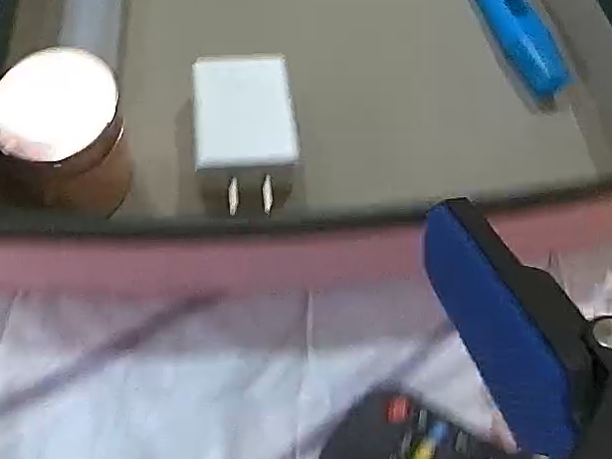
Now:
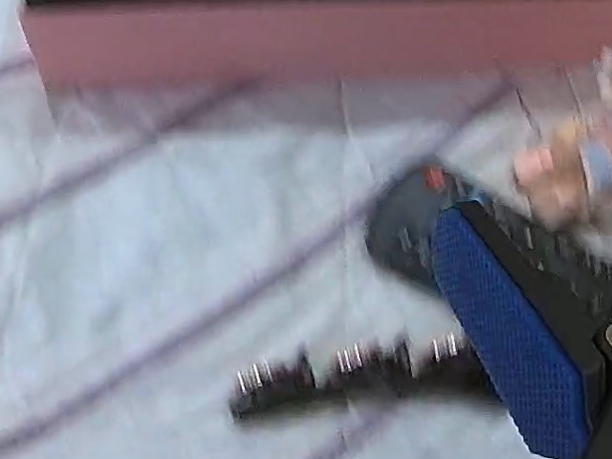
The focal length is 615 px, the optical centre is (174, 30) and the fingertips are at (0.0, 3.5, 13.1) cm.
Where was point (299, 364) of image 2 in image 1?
out of view
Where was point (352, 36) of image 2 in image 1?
[317, 265]
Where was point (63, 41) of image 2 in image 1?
[3, 265]
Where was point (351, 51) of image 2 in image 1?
[320, 271]
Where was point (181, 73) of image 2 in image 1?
[132, 290]
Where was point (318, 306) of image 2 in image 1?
out of view
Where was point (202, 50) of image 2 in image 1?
[153, 277]
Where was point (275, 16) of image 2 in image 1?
[233, 252]
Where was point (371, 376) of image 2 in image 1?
out of view
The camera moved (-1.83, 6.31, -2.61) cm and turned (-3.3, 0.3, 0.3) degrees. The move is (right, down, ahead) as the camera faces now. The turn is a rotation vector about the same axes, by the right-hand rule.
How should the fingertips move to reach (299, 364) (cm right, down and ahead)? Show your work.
Match in image 1: out of view, so can't triangulate
Depth: about 16.0 cm
Right of the camera: about 3.7 cm
Down from the camera: about 9.9 cm
From the fingertips = (right, down, depth) - fingertips = (3.7, 9.9, 16.0) - (0.0, 3.5, 13.1) = (3.7, 6.4, 2.9) cm
Is that point where the fingertips would close? no
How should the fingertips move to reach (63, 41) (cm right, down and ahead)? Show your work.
Match in image 1: (3, 265)
Lens distortion: too large to triangulate
Depth: about 21.9 cm
Right of the camera = (x - centre x) * depth / focal length = (63 - 174) * 21.9 / 615 = -4.0 cm
Down from the camera = (y - centre y) * depth / focal length = (41 - 30) * 21.9 / 615 = 0.4 cm
From the fingertips = (right, down, depth) - fingertips = (-4.0, 0.4, 21.9) - (0.0, 3.5, 13.1) = (-4.0, -3.1, 8.8) cm
Is that point where the fingertips would close? no
